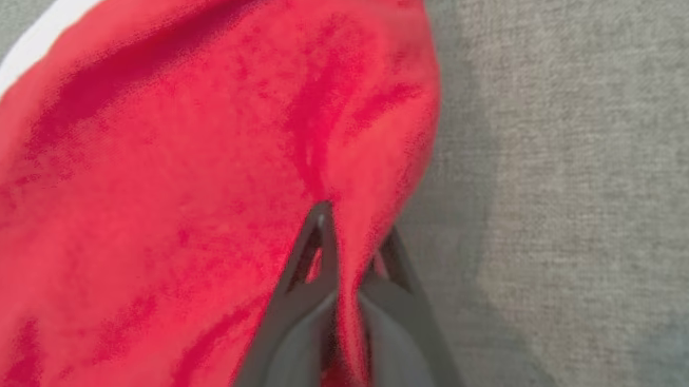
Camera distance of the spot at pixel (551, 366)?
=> That's 106 millimeters.
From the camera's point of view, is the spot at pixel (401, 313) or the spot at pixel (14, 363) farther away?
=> The spot at pixel (14, 363) is the farther one.
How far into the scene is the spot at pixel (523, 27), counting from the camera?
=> Maybe 122 millimeters.
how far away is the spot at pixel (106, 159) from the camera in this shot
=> The depth is 118 millimeters.
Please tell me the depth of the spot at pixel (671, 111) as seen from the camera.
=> Looks like 105 millimeters.
